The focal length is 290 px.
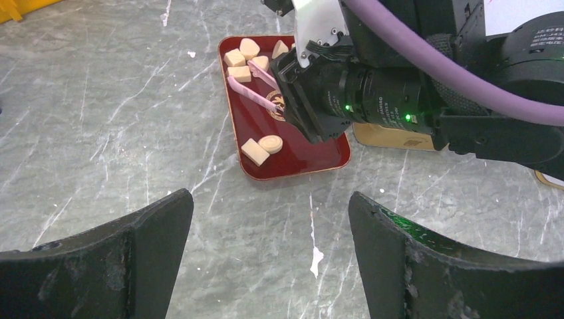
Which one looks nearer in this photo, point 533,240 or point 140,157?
point 140,157

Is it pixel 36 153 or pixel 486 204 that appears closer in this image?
pixel 36 153

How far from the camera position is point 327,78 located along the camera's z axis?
0.816ft

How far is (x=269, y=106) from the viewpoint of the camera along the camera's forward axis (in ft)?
1.41

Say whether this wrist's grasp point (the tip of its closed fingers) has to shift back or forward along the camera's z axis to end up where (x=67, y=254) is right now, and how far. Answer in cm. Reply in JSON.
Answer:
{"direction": "back", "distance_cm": 8.4}

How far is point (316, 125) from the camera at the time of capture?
0.937 feet

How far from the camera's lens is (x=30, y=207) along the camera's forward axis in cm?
32.7

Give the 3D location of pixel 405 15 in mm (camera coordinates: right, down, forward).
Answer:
(69, -81, 158)

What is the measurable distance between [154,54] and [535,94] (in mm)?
448

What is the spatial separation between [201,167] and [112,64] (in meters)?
0.20

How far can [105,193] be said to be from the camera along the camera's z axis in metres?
0.35

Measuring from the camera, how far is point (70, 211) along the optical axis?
33.5 cm

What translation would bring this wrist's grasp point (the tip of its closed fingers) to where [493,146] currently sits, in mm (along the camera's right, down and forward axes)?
(124, -26, 8)

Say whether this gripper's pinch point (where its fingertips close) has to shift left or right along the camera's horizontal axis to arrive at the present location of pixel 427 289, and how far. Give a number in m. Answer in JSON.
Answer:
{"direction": "right", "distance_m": 0.042}

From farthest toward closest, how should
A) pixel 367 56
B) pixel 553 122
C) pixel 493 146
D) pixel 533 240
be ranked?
pixel 533 240, pixel 367 56, pixel 493 146, pixel 553 122

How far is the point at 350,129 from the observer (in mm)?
469

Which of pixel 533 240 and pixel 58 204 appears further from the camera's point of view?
pixel 533 240

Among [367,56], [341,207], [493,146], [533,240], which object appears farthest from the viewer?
[533,240]

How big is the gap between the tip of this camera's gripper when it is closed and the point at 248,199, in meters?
0.25

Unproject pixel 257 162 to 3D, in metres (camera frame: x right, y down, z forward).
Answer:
(-0.033, 0.001, 0.393)

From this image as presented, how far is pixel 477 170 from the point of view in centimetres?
50.4

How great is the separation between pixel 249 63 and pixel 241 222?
0.24m

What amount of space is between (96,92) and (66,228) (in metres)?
0.18

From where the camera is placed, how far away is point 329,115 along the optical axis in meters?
0.27

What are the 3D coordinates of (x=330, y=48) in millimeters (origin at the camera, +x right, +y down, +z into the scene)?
(42, -98, 247)

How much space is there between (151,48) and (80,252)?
0.44 m

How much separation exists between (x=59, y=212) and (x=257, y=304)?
25.8 cm
